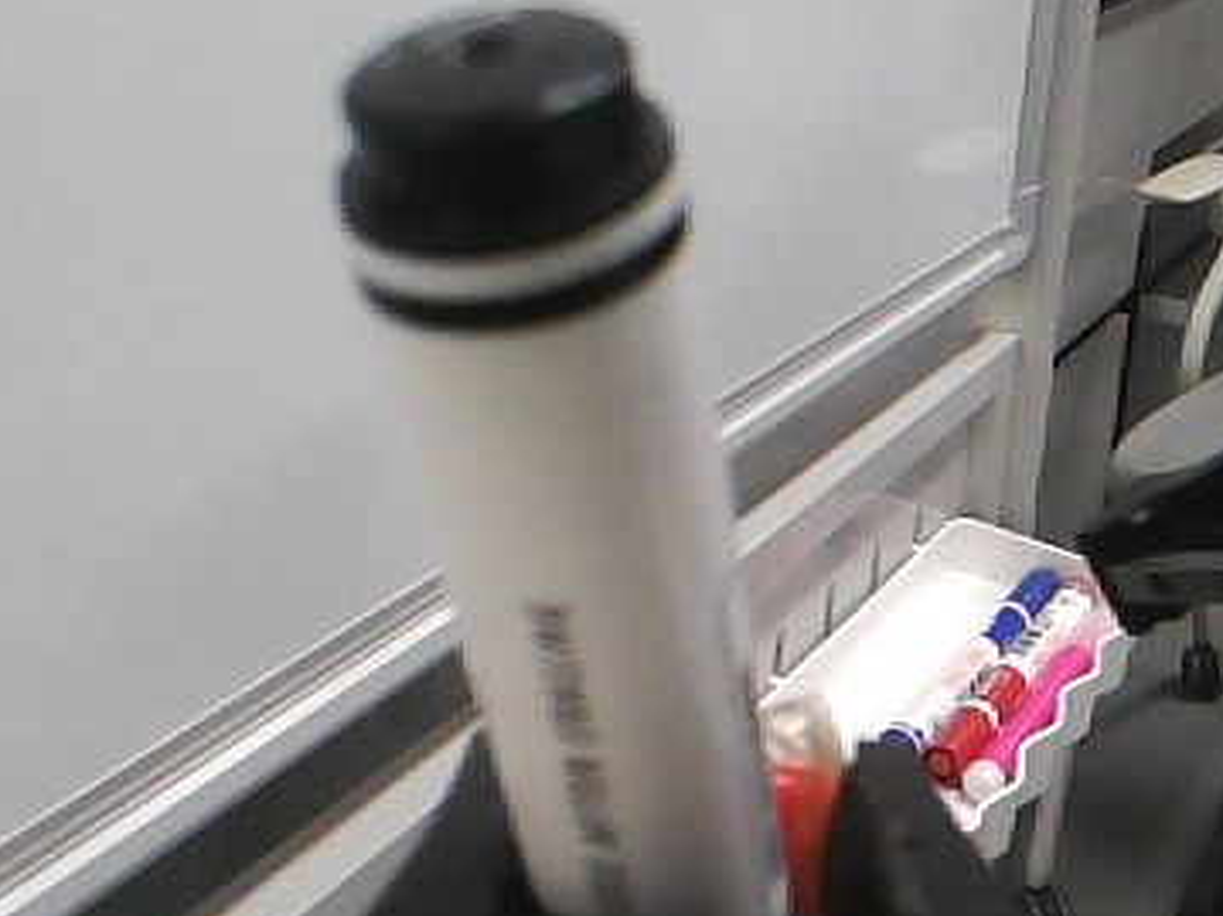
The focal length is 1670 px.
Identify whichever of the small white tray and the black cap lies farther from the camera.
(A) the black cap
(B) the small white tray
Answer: B
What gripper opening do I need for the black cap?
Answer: 0.5 inches.
